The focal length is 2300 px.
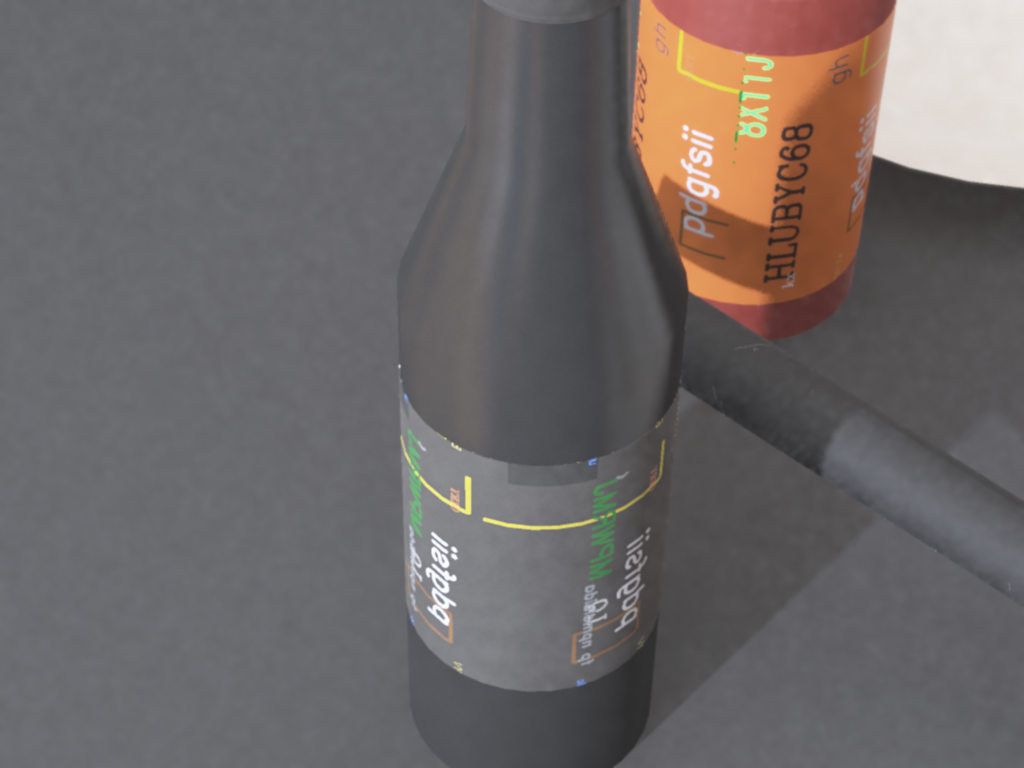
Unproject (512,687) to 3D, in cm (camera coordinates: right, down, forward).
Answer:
(0.0, 6.9, 51.9)

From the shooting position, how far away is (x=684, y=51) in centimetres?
59.7

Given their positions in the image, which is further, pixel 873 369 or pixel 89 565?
pixel 873 369

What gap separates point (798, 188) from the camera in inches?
24.37

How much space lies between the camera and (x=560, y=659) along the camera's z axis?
1.681 feet

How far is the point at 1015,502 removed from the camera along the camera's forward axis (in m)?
0.55

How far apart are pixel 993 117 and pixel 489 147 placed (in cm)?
33.6

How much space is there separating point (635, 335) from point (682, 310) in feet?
0.06

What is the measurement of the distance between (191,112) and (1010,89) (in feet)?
0.86

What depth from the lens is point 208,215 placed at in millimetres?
694

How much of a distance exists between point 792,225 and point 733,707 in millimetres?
139

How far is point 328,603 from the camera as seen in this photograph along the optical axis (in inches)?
23.17

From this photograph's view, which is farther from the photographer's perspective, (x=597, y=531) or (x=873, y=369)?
(x=873, y=369)

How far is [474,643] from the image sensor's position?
51.3 centimetres

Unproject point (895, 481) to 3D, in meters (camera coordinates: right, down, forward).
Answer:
(0.092, 0.023, 0.552)

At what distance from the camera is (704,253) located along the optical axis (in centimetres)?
63.8

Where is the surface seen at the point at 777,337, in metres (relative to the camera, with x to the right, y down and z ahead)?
(0.076, -0.013, 0.659)

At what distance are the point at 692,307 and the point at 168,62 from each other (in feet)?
0.82

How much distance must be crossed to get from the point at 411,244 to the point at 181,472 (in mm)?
176

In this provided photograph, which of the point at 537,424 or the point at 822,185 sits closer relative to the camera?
the point at 537,424

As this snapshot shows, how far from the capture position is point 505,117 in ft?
1.39

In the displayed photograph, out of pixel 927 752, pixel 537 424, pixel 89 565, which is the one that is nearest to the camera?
pixel 537 424

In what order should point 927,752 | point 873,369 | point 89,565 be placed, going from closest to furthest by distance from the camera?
point 927,752 → point 89,565 → point 873,369
